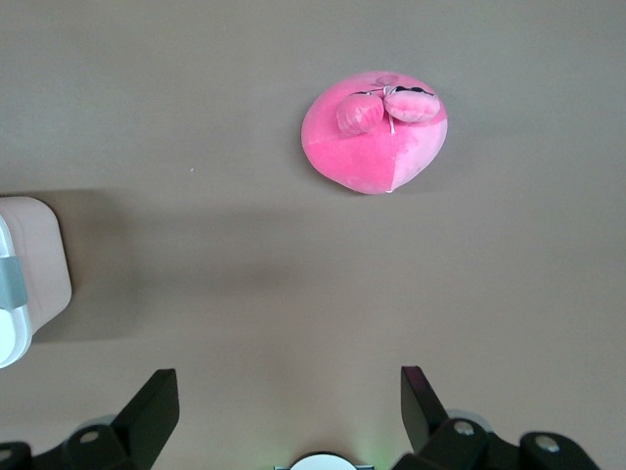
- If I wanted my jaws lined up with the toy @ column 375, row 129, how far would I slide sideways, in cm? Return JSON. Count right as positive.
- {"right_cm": 8.0}
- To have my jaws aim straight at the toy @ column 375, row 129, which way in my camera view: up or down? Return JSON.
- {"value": "up"}
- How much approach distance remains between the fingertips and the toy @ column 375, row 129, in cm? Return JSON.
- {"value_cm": 27.5}
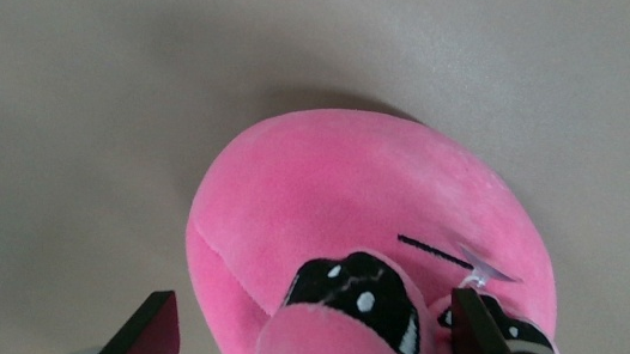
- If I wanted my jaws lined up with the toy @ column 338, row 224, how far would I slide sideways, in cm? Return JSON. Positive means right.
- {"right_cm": 0.8}
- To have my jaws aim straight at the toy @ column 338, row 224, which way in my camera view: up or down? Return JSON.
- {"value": "up"}
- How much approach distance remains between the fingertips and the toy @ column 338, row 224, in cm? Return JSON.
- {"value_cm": 1.8}
